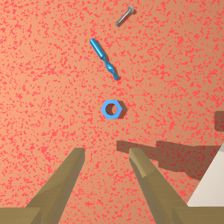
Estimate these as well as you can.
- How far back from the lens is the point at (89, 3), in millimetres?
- 214 mm
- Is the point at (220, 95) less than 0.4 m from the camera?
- yes
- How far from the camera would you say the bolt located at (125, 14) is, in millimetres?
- 208 mm
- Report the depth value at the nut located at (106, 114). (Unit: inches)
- 8.1 in
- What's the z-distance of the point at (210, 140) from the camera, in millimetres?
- 223 mm
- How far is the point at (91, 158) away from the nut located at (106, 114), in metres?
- 0.090 m
